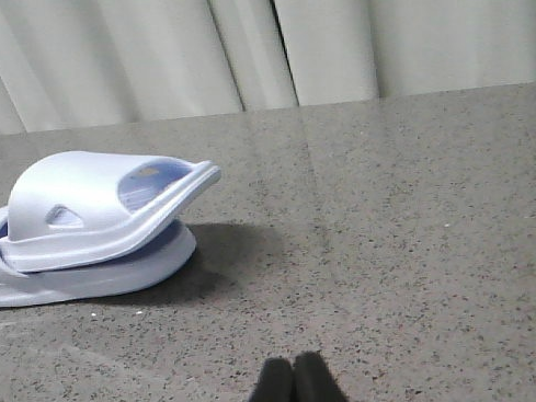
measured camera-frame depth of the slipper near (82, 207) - 322 millimetres
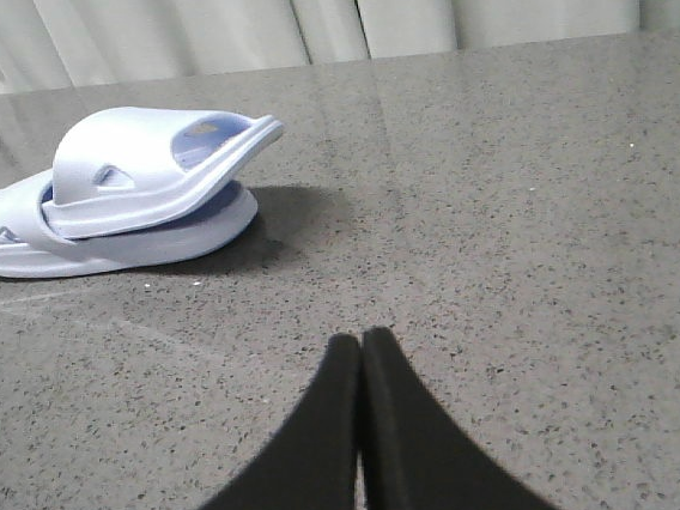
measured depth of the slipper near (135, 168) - 323 millimetres
